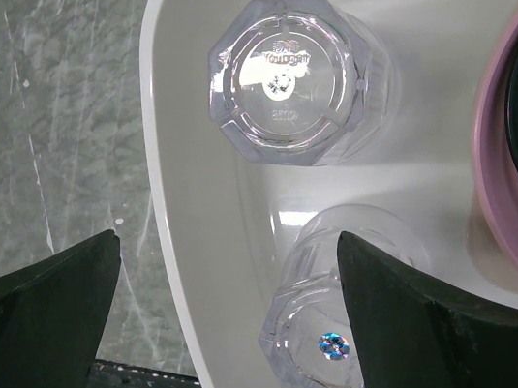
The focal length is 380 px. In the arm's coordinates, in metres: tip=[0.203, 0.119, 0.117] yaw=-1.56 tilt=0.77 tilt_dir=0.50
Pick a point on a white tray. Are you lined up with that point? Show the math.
White tray: pixel (230, 215)
Spot straight below the gripper: (303, 189)
Gap right in the image ≈ -0.038 m
Gap up in the image ≈ -0.015 m
Image right, in the arm's axes = (cos(yaw), sin(yaw)) = (cos(-1.56), sin(-1.56)) = (0.011, -1.000)
Image up, in the arm's axes = (-sin(yaw), cos(yaw)) = (1.000, 0.011)
Move = gap right × image right + gap up × image up = -0.038 × (0.011, -1.000) + (-0.015) × (1.000, 0.011) = (-0.015, 0.038) m
New position = tip + move = (0.203, 0.119) + (-0.015, 0.038) = (0.188, 0.157) m
Length of the move = √((-0.015)² + 0.038²) = 0.041 m
Lined up (within 0.02 m)? 0.041 ≥ 0.02, so no
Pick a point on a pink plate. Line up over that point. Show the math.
Pink plate: pixel (515, 217)
Spot straight below the gripper: (303, 189)
Gap right in the image ≈ 0.108 m
Gap up in the image ≈ 0.002 m
Image right, in the arm's axes = (cos(yaw), sin(yaw)) = (cos(-1.56), sin(-1.56)) = (0.011, -1.000)
Image up, in the arm's axes = (-sin(yaw), cos(yaw)) = (1.000, 0.011)
Move = gap right × image right + gap up × image up = 0.108 × (0.011, -1.000) + 0.002 × (1.000, 0.011) = (0.003, -0.108) m
New position = tip + move = (0.203, 0.119) + (0.003, -0.108) = (0.206, 0.011) m
Length of the move = √(0.003² + (-0.108)²) = 0.108 m
Lined up to begin with (within 0.02 m)? 0.108 ≥ 0.02, so no
